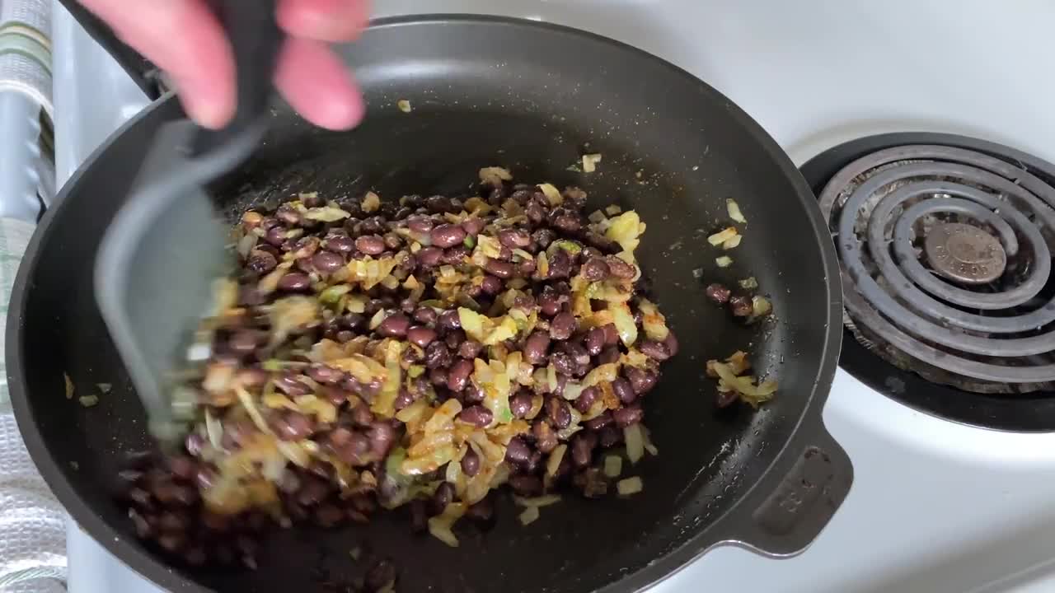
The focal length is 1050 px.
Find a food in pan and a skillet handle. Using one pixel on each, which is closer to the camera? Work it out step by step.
Food in pan: at (411, 366), depth ≈ 46.4 cm
Skillet handle: at (797, 492), depth ≈ 36.9 cm
Compare the depths: 36.9 < 46.4
Closer: skillet handle
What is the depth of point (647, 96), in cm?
49.3
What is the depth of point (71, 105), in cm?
48.7
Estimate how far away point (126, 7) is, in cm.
35.7
